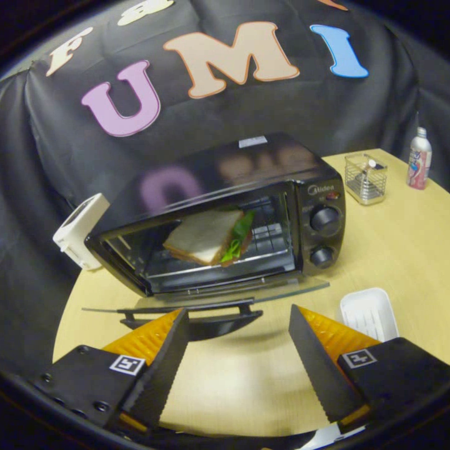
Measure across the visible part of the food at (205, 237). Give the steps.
Real size ≈ 13.3 cm
Edge pixels: (167, 237), (251, 237)
Apparent size = 251 − 167 = 84 px
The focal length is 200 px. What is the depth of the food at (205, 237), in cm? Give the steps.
Distance from the camera = focal length × real size ÷ apparent size = 200 × 13.3 ÷ 84 = 31.7 cm
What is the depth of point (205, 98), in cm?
49.0
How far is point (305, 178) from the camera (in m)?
0.19
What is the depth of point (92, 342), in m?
0.28
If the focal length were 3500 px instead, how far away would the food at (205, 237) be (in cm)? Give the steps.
Distance from the camera = focal length × real size ÷ apparent size = 3500 × 13.3 ÷ 84 = 554.2 cm
